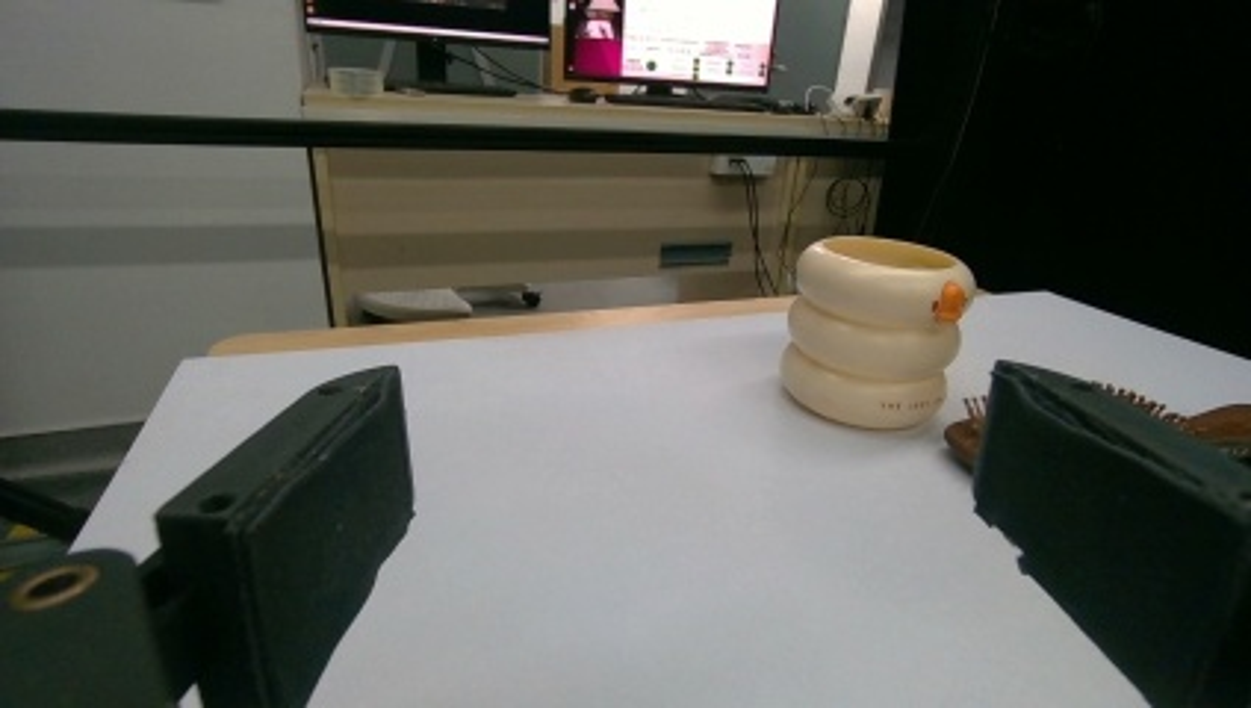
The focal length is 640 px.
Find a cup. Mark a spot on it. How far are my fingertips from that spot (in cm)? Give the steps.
Where the fingertips would meet: pixel (681, 396), depth ≈ 11.4 cm
Cup: pixel (889, 287), depth ≈ 35.1 cm
Ahead = object depth - fingertip depth = 35.1 - 11.4 = 23.7 cm
Right of the fingertips ≈ 13.4 cm
Down from the fingertips ≈ -4.4 cm
Total distance = sqrt(ahead^2 + right^2 + down^2) = sqrt(23.7^2 + 13.4^2 + (-4.4)^2) = 27.6 cm
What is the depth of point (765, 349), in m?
0.497
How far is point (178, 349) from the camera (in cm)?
132.4
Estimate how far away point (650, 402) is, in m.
0.405
